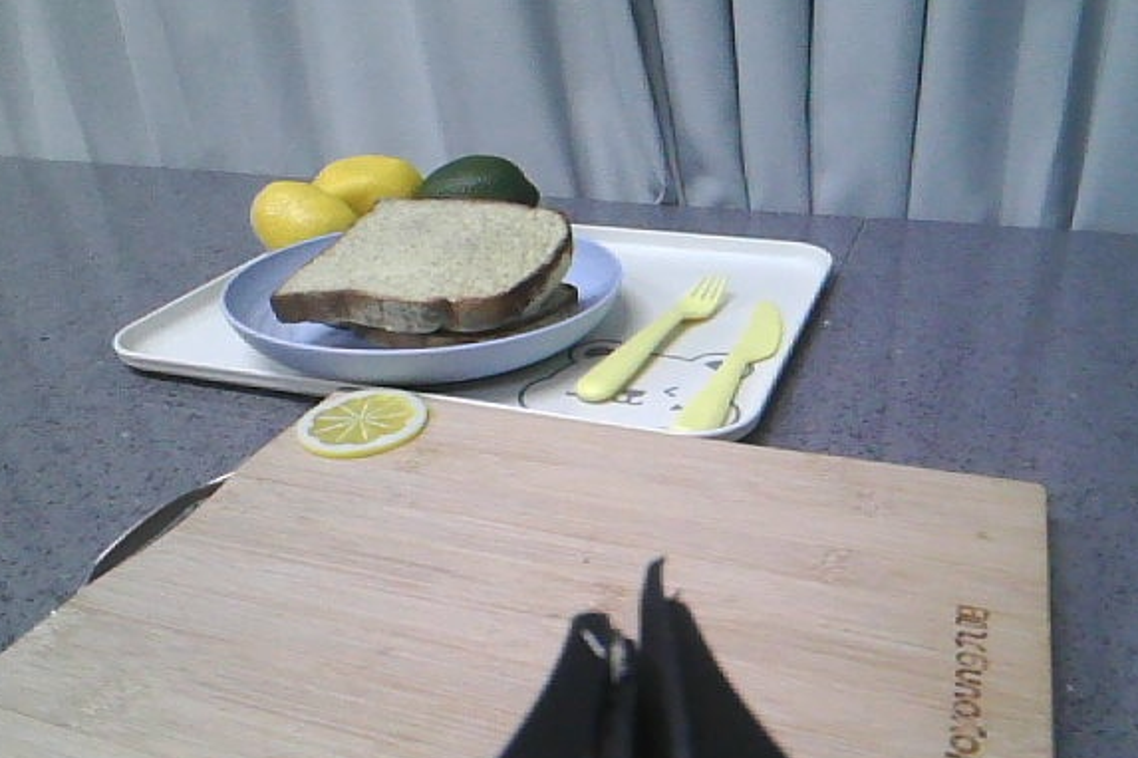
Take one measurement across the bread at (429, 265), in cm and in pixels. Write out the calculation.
Physical size ≈ 14.3 cm
Edges: (306, 265), (569, 265)
Size in the image = 569 - 306 = 263 px
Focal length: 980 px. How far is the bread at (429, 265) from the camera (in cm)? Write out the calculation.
Distance = focal length * physical size / size in the image = 980 * 14.3 / 263 = 53.3 cm
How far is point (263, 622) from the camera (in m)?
0.336
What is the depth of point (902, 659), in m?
0.306
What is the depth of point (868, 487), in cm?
38.9
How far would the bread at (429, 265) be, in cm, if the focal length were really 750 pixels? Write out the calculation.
Distance = focal length * physical size / size in the image = 750 * 14.3 / 263 = 40.8 cm
